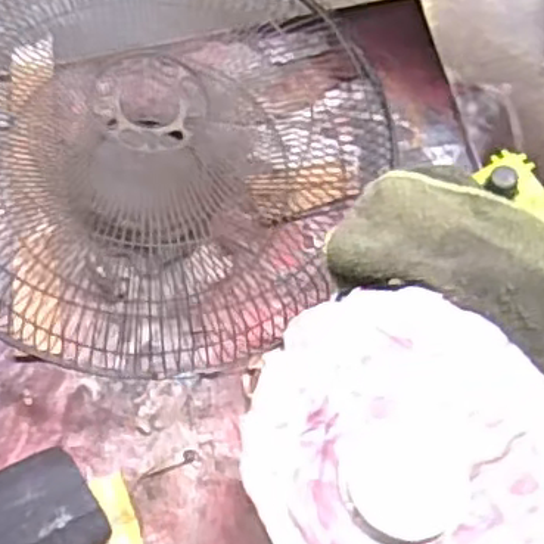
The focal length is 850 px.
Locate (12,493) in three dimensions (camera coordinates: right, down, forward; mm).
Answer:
(-199, 169, 631)

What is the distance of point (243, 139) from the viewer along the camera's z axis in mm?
800

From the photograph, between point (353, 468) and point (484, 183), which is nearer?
point (353, 468)

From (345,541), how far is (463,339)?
12.4 centimetres

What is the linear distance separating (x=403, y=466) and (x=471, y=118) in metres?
1.05

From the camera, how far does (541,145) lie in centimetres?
165.1

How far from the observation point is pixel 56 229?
722 millimetres

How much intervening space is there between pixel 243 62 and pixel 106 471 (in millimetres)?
411

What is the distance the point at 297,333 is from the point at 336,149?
36.8cm

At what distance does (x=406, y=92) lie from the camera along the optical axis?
823mm

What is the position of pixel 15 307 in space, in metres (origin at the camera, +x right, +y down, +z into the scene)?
(-0.213, 0.029, 0.686)

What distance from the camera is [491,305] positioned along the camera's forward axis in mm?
494

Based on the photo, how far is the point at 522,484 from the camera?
1.422 feet

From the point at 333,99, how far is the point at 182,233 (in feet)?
0.64

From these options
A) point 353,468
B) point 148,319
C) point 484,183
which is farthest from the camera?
point 148,319

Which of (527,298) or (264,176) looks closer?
(527,298)

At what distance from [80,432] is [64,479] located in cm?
5.2

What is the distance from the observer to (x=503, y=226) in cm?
53.4

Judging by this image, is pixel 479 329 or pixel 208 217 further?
pixel 208 217

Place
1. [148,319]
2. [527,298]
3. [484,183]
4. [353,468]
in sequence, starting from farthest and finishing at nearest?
[148,319]
[484,183]
[527,298]
[353,468]

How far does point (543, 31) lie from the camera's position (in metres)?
1.72

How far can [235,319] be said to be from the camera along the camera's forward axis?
72.6 centimetres

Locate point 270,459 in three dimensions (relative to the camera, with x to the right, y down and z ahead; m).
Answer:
(-0.001, 0.095, 0.434)
